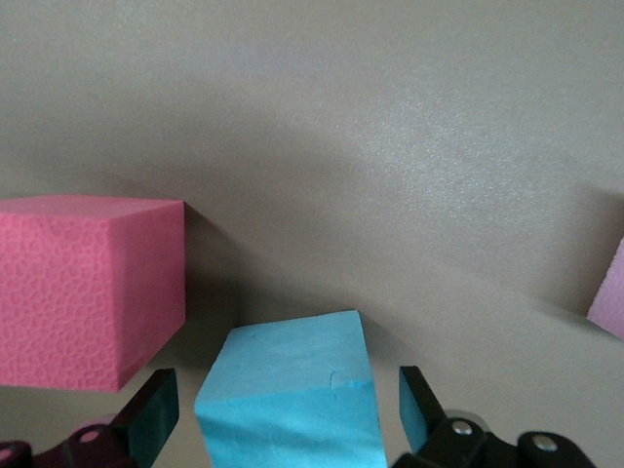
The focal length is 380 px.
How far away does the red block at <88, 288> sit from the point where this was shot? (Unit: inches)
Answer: 4.5 inches
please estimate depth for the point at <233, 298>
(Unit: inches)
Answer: 7.0 inches
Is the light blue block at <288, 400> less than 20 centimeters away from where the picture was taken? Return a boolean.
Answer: true
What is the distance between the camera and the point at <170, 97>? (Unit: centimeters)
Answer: 16.1 centimeters
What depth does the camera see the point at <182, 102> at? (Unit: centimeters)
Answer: 16.1 centimeters
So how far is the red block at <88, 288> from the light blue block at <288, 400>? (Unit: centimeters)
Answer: 7.1 centimeters
